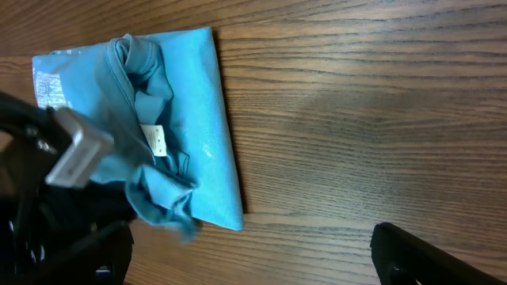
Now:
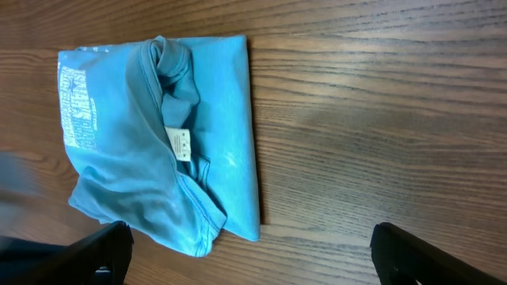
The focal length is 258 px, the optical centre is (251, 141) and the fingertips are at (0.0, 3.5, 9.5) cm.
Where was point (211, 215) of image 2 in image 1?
[194, 209]
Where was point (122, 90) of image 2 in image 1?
[94, 91]
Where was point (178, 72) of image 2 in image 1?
[148, 69]
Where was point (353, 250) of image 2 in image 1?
[334, 232]
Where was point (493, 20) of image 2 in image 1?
out of view
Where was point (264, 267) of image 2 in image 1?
[253, 255]
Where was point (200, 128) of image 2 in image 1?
[175, 123]
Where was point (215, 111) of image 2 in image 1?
[187, 105]
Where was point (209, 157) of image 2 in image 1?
[188, 151]
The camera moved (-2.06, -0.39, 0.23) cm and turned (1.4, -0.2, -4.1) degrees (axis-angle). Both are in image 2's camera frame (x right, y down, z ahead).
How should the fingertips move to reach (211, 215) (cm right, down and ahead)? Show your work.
Match in image 1: (194, 209)
Lens distortion: small
Without the rotation = (194, 209) rotated by (-1.4, 0.2, 4.1) degrees = (190, 211)
Disparity in x = 190 - 211 = -21 px
Pixels from centre = 190 - 251 = -61 px
Depth = (focal length × move right - pixels from centre × move ahead) / disparity = (258 × (-2.06) - (-61) × 0.23) / (-21) = (-531.48 - (-14.03)) / (-21) = -517.45 / (-21) = 24.6 cm
Right of the camera = (x - centre x) × depth / focal length = (211 - 251) × 24.6 / 258 = -3.8 cm
Down from the camera = (y - centre y) × depth / focal length = (215 - 141) × 24.6 / 258 = 7.1 cm
Offset = (right, down, depth) - fingertips = (-3.8, 7.1, 24.6) - (0.0, 3.5, 9.5) = (-3.8, 3.6, 15.1) cm
Between the fingers? no
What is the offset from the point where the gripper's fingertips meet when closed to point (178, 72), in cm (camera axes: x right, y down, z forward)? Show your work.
Match in image 1: (148, 69)
Lens distortion: small
Without the rotation = (148, 69) rotated by (-1.4, 0.2, 4.1) degrees = (155, 69)
Disparity in x = 155 - 178 = -23 px
Pixels from centre = 155 - 251 = -96 px
Depth = (focal length × move right - pixels from centre × move ahead) / disparity = (258 × (-2.06) - (-96) × 0.23) / (-23) = (-531.48 - (-22.08)) / (-23) = -509.4 / (-23) = 22.1 cm
Right of the camera = (x - centre x) × depth / focal length = (178 - 251) × 22.1 / 258 = -6.3 cm
Down from the camera = (y - centre y) × depth / focal length = (72 - 141) × 22.1 / 258 = -5.9 cm
Offset = (right, down, depth) - fingertips = (-6.3, -5.9, 22.1) - (0.0, 3.5, 9.5) = (-6.3, -9.4, 12.6) cm
Between the fingers? no
